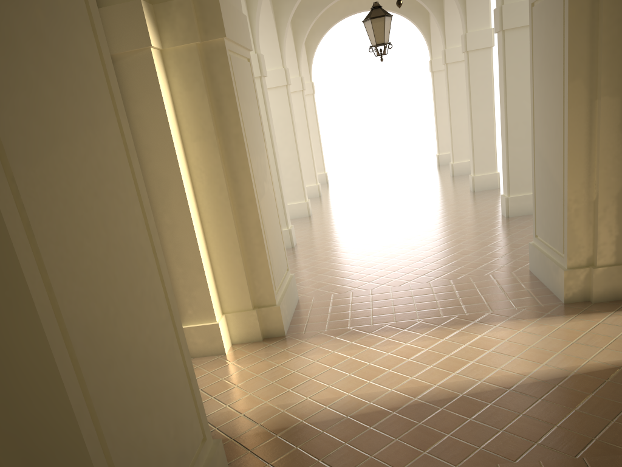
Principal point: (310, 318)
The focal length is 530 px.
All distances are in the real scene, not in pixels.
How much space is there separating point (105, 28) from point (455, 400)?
5.15 metres

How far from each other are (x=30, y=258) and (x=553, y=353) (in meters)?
4.85

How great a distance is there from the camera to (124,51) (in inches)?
221

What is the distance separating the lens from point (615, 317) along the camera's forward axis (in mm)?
5936

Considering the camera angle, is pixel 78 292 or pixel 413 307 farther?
pixel 413 307

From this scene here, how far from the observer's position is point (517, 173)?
11.0 metres

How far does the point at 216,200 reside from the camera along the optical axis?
21.1 ft

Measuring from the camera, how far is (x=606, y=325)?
579 cm

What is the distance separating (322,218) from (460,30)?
792cm

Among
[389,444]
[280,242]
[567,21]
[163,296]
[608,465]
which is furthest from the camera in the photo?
[280,242]

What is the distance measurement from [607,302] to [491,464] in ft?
11.5

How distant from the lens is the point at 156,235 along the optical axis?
348 centimetres

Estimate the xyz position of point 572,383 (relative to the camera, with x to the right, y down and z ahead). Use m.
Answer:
(2.36, 0.59, 4.81)

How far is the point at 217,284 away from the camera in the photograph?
6.81 m

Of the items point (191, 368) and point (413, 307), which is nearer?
point (191, 368)

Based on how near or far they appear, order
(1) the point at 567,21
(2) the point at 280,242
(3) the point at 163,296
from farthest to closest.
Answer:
(2) the point at 280,242, (1) the point at 567,21, (3) the point at 163,296

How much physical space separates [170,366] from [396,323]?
154 inches

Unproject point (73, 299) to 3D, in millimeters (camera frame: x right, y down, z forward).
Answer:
(-1107, -88, 2482)

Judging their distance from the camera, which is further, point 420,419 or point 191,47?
point 191,47

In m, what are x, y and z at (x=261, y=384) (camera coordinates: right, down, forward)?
(-0.54, 0.72, 5.81)

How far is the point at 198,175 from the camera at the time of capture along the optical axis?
6329 mm

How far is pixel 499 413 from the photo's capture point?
4553mm

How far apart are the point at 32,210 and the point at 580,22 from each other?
5727 mm
